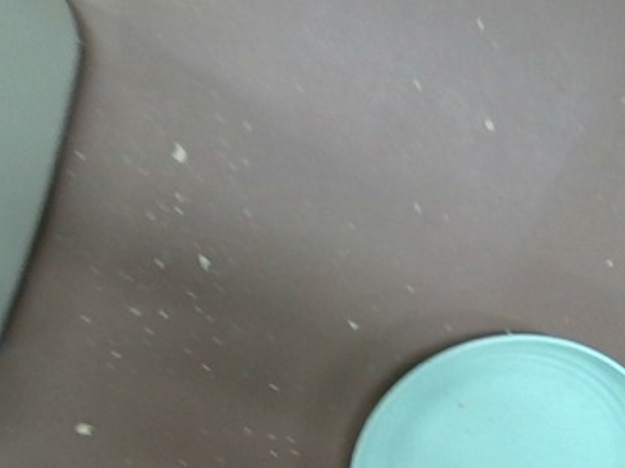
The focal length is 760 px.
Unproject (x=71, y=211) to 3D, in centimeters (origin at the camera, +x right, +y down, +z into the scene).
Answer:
(-14.6, -1.3, 45.9)

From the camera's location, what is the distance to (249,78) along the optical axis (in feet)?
1.470

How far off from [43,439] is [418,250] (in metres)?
0.267

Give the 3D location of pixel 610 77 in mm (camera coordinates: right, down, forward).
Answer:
(168, -88, 441)

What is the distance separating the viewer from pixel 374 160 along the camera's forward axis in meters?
0.450

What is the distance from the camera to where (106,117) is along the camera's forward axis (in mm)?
453

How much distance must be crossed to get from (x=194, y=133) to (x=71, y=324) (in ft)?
0.463

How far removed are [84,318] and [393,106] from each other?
22.7 centimetres

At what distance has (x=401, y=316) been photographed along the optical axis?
458mm

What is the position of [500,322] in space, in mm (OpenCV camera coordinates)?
(114, 54, 456)

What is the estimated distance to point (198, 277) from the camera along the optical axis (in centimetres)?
46.0

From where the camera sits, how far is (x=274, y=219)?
45.5 cm

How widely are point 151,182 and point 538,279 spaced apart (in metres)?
0.238

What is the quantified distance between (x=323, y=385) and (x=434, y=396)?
69 mm

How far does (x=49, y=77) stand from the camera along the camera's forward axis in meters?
0.396

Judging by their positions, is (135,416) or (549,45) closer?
(549,45)

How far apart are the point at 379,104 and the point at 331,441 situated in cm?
20.8

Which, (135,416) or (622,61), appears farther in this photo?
(135,416)

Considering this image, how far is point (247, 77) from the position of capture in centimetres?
44.8

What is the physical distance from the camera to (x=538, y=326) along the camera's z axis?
0.456 metres
